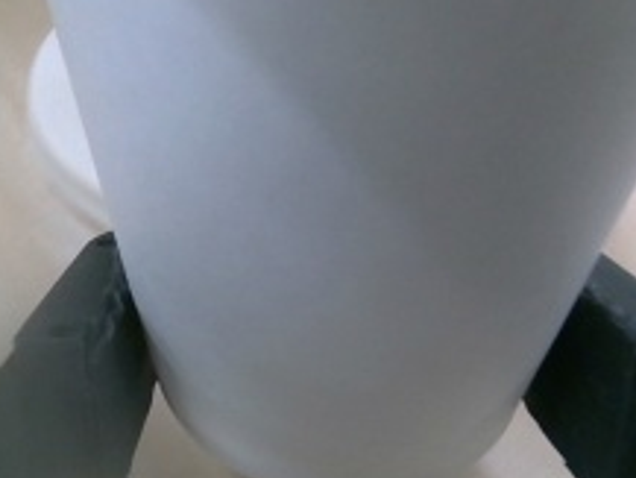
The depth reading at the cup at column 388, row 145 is 4 cm.
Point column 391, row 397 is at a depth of 7 cm.
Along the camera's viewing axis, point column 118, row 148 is 5 cm out.
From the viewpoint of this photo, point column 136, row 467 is 11 cm away.
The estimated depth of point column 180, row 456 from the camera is 12 cm.
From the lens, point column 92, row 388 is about 7 cm away.
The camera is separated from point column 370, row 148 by 5 cm.
